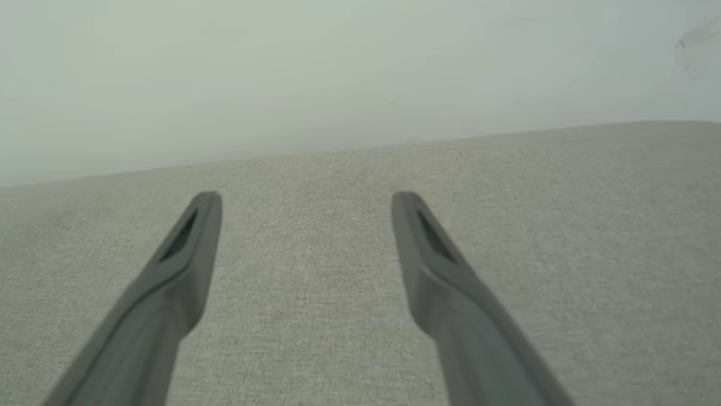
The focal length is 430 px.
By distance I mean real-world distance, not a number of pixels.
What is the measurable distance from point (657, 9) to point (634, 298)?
43.7 cm

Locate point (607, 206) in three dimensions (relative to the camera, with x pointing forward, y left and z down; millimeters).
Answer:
(337, -180, 2)

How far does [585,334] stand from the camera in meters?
0.252

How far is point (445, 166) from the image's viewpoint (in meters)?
0.408

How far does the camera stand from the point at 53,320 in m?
0.291

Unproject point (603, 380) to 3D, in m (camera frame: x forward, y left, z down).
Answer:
(0.233, -0.121, 0.089)

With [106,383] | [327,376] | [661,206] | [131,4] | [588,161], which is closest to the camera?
[106,383]

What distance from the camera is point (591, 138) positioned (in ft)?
1.412

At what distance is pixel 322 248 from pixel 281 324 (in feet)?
0.235

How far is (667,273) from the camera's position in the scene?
0.927ft

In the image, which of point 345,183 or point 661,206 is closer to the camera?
point 661,206

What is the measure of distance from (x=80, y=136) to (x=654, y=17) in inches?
33.15

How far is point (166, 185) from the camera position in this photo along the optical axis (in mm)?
444

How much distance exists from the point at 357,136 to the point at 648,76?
0.383m

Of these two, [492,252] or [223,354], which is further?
[492,252]

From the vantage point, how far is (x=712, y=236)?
30.6 cm

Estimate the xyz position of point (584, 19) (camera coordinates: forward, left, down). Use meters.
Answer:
(0.543, -0.272, -0.224)

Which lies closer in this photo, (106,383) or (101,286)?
(106,383)

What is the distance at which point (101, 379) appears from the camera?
59mm

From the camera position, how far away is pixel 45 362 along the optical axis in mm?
262

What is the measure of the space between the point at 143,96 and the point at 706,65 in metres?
0.771

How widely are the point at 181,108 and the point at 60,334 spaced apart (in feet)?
1.390

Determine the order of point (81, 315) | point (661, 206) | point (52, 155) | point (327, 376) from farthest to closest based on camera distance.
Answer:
point (52, 155) → point (661, 206) → point (81, 315) → point (327, 376)
